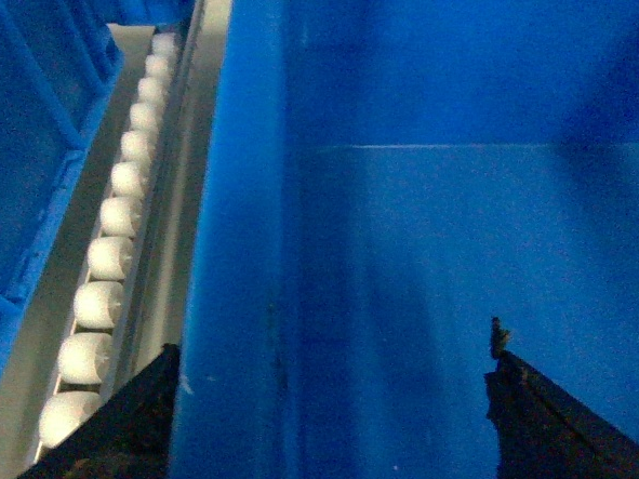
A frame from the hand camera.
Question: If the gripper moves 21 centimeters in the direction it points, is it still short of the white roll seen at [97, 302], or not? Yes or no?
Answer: No.

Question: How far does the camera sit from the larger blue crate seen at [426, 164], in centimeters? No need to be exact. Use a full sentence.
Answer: The camera is separated from the larger blue crate seen at [426, 164] by 29 centimeters.

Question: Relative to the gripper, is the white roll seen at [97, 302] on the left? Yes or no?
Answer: Yes.

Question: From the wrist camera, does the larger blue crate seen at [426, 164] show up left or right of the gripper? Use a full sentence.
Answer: Horizontally, the larger blue crate seen at [426, 164] is offset from the gripper to the right.

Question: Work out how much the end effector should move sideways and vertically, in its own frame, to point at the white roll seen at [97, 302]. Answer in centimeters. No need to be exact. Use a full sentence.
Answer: The sideways and vertical offset from the gripper's axis to the white roll seen at [97, 302] is 14 centimeters to the left and 8 centimeters down.

